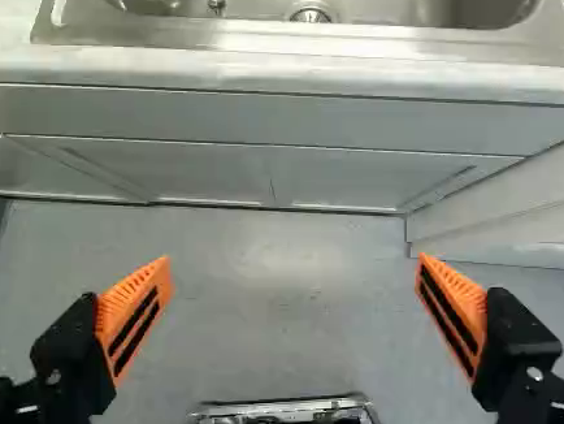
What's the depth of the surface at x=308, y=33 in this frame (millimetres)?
approximately 332 millimetres

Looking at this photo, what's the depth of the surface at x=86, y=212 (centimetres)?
approximately 117.4 centimetres

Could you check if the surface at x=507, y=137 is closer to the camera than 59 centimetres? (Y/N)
Y

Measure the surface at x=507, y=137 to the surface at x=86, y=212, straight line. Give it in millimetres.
approximately 1291 millimetres

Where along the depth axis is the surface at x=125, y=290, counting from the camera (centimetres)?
approximately 14.7 centimetres

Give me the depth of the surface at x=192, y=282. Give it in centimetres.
approximately 112.3 centimetres

